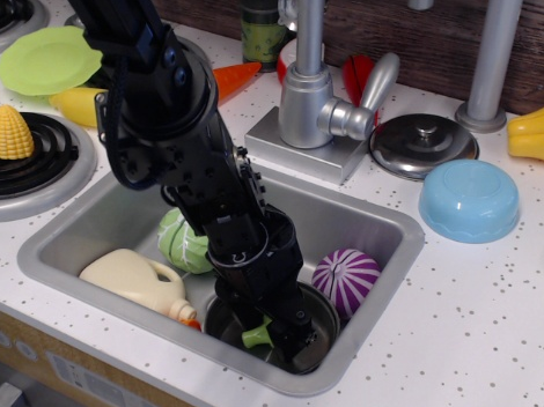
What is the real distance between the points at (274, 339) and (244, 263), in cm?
7.4
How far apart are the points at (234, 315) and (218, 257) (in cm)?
9.1
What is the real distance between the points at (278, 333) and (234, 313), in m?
0.06
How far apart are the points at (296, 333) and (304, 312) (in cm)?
2.2
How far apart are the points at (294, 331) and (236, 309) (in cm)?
6.3
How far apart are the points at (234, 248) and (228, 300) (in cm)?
7.7
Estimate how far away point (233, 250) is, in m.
0.44
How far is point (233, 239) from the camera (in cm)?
43.1
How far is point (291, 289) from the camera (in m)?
0.47
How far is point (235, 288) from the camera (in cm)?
48.2
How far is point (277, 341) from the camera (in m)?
0.48
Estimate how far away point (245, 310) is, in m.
0.53
